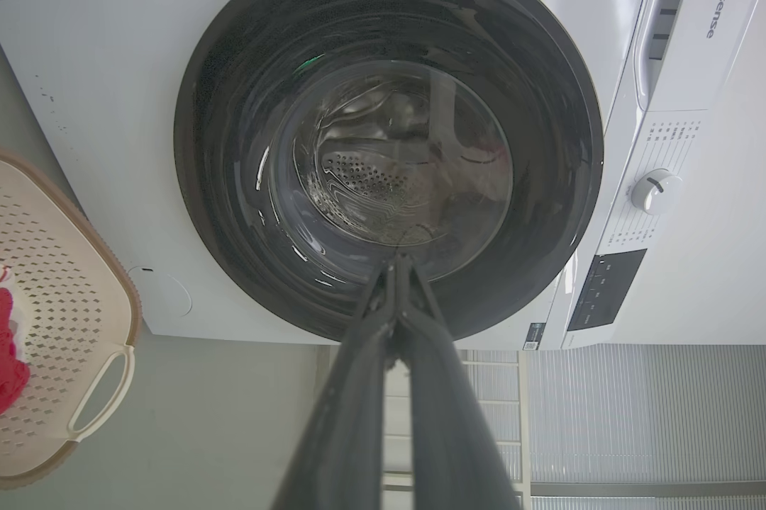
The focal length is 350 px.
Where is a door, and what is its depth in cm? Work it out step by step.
Position in the image: (235, 178)
Opposite edges: (176, 170), (600, 170)
Size in pixels = 600 - 176 = 424 px
Actual size: about 48.8 cm
Distance from the camera = focal length * actual size / size in pixels = 350 * 48.8 / 424 = 40.3 cm
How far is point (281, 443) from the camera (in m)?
1.290
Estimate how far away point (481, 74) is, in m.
0.361
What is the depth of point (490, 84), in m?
0.365
